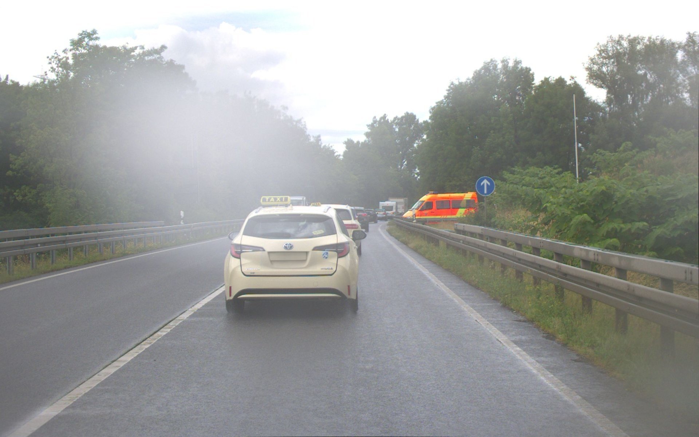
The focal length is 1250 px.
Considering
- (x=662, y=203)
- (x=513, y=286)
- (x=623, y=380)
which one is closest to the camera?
(x=623, y=380)

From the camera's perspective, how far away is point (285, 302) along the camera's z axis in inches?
610

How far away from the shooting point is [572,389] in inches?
395

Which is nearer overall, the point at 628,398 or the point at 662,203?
the point at 628,398

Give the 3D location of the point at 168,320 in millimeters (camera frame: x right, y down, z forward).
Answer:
(-2258, 1333, 15731)

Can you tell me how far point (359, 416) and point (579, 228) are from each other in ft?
70.4

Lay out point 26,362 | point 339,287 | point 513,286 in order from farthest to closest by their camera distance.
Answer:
point 513,286 > point 339,287 > point 26,362

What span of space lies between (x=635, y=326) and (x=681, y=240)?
44.1ft

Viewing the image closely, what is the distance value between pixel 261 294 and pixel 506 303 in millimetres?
4366

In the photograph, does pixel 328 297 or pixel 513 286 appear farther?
pixel 513 286

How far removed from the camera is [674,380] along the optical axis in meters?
10.1

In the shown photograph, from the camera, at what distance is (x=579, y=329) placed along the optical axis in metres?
13.2

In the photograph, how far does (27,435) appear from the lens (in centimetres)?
799

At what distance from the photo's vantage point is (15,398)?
9.57m

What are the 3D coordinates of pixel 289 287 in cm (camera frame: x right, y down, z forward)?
(-71, 89, 1540)

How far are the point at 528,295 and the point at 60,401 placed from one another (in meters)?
10.8

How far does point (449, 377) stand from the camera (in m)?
10.8

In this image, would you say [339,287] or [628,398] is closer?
[628,398]

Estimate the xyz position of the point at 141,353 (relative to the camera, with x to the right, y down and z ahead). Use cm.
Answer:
(-206, 139, 1249)

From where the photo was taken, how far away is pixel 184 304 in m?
18.3

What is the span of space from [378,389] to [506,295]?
9.50 meters

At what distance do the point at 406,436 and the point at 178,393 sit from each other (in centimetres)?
252

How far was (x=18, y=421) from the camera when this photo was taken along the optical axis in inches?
341
